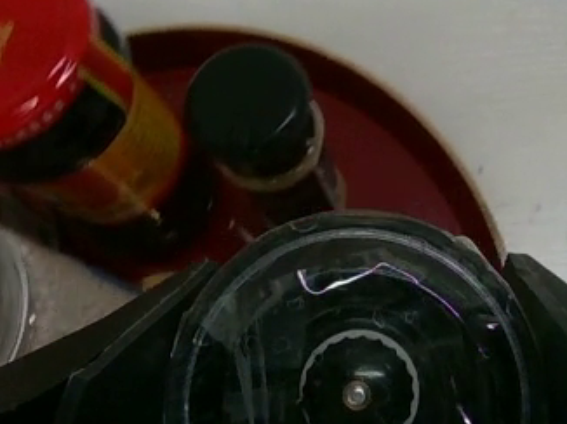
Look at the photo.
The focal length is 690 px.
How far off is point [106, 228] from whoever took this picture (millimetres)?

289

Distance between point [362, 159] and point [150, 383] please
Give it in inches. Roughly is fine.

9

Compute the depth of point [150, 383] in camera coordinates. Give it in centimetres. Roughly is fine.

11

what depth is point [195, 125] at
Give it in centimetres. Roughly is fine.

22

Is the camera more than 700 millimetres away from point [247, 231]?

No

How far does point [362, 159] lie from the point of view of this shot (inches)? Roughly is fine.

13

